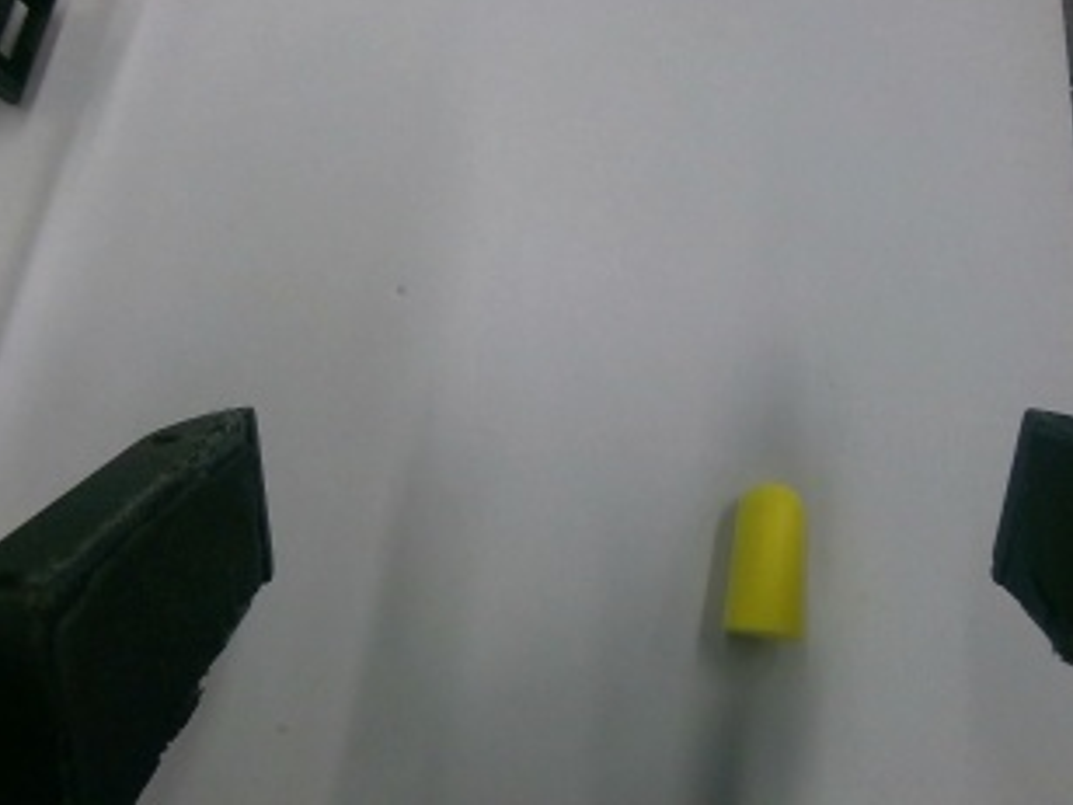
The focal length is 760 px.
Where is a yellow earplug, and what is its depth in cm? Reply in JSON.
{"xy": [768, 566], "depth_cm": 11.9}
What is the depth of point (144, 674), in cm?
6.4
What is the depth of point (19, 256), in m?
0.139
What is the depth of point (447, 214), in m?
0.145
